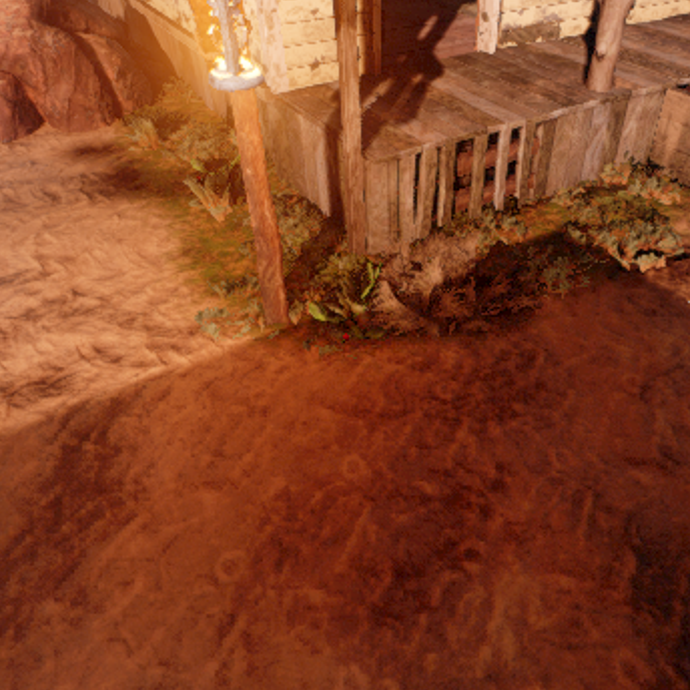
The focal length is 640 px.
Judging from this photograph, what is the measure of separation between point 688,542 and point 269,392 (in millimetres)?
2984

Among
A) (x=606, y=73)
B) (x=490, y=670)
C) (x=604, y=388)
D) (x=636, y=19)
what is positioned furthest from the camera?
(x=636, y=19)

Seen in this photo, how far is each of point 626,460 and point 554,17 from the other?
644 cm

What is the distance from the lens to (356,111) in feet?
17.6

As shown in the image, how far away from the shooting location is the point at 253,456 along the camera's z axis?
437cm

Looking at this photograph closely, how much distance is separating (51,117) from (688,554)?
9.00 metres

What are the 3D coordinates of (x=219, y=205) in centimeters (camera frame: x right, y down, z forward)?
(-128, -147, 702)

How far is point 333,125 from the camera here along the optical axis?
619 cm

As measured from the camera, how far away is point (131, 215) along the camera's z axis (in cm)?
710

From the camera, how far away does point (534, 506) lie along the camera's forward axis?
3878 mm

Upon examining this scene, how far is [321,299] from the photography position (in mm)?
5686

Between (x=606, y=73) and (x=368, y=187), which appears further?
(x=606, y=73)

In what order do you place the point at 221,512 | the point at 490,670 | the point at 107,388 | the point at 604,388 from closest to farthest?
the point at 490,670 < the point at 221,512 < the point at 604,388 < the point at 107,388

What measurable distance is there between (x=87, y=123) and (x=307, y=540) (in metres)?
7.28

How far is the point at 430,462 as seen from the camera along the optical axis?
4.22 m

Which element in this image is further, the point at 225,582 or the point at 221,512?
the point at 221,512

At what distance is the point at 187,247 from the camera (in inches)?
256

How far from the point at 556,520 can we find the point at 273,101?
5.27 meters

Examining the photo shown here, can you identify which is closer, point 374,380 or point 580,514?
point 580,514

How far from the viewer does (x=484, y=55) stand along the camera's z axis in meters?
7.74

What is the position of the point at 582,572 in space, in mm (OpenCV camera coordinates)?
(1364, 1300, 3503)

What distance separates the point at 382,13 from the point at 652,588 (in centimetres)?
618

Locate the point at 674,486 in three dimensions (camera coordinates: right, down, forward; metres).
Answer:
(2.14, 0.92, 3.91)
